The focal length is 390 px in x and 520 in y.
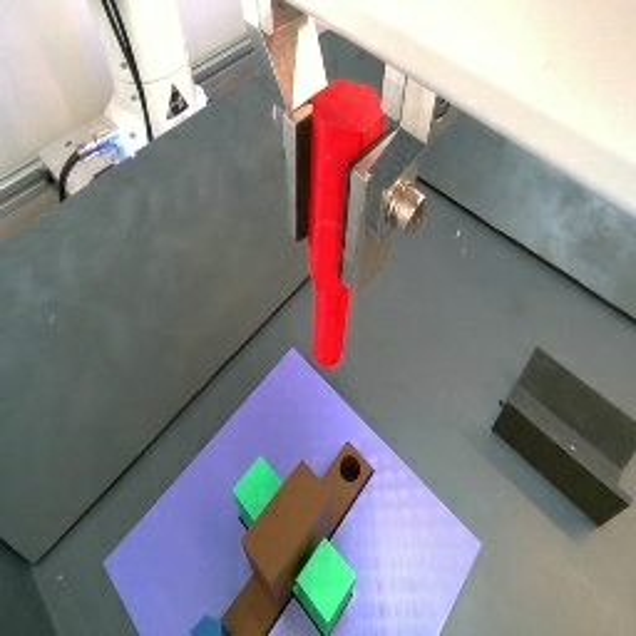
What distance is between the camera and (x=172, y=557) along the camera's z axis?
32.8cm

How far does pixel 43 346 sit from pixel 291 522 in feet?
0.93

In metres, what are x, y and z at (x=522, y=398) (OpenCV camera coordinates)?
(0.247, 0.068, 0.449)

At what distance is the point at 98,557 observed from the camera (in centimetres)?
38.0

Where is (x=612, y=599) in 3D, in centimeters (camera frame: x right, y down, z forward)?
(27.9, 19.3, 35.7)

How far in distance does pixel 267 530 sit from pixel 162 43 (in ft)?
1.58

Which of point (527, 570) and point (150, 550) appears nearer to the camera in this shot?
point (150, 550)

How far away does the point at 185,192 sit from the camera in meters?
0.45

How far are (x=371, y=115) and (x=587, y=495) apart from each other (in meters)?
0.40

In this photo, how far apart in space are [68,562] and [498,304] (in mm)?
550

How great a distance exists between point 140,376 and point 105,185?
0.513 ft

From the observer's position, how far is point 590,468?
366 mm

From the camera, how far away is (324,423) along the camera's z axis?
1.268ft

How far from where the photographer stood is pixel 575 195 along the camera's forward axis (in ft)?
1.76

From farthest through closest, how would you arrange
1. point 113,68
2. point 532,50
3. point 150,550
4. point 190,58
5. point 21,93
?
point 190,58, point 21,93, point 113,68, point 150,550, point 532,50

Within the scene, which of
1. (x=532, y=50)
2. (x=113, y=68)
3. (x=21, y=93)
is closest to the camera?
(x=532, y=50)

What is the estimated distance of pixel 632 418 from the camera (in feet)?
1.32

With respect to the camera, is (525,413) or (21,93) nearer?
(525,413)

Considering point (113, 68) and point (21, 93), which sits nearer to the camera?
point (113, 68)

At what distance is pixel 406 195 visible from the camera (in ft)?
0.38

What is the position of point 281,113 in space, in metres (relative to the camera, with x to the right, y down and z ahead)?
(-0.009, -0.052, 0.129)

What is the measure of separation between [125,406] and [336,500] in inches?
9.41

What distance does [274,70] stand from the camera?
0.387 feet
